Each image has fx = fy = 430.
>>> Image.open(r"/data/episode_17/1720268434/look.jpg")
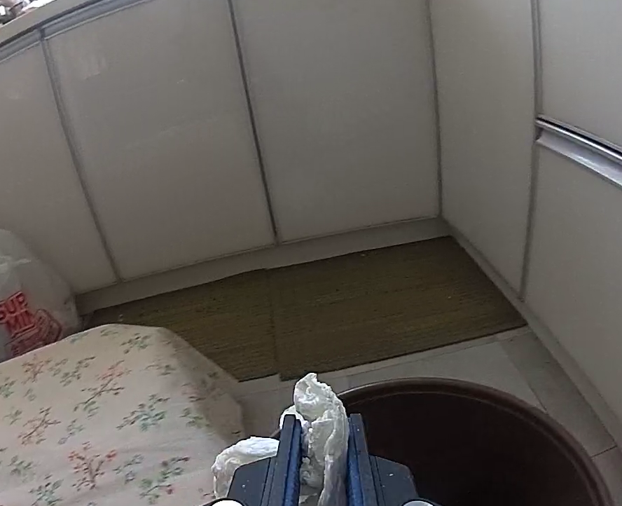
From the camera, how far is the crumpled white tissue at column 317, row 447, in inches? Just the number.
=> 3.9
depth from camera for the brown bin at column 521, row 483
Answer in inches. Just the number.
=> 11.0
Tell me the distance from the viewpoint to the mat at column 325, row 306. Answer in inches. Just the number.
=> 36.0
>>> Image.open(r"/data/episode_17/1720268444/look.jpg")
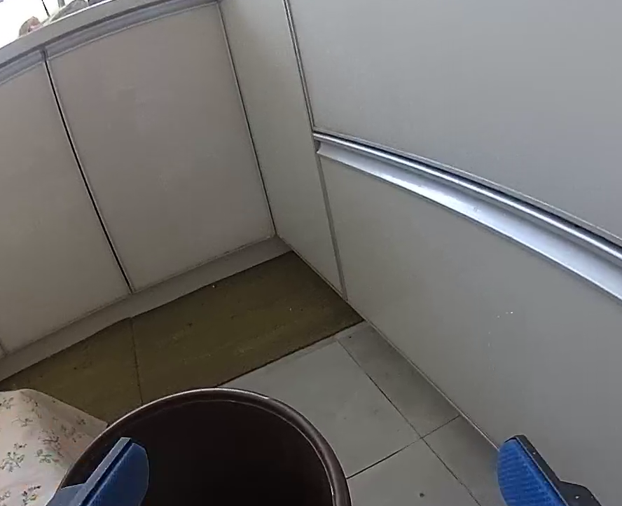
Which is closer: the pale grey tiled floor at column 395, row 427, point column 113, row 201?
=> pale grey tiled floor at column 395, row 427
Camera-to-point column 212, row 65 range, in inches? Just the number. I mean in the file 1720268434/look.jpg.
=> 32.1
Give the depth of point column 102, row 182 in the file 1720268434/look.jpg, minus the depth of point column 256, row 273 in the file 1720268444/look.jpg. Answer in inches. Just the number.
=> -10.5
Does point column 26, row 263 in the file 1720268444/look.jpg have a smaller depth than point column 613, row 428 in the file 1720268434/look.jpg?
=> No.
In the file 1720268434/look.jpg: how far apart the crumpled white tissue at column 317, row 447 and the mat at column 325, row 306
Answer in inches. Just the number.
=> 32.2
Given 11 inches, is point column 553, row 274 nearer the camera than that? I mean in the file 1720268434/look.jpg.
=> No.
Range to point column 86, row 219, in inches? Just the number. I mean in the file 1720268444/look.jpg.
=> 36.1
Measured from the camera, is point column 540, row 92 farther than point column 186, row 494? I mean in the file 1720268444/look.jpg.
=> No.
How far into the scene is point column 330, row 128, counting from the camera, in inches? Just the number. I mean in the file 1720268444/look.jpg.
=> 23.9
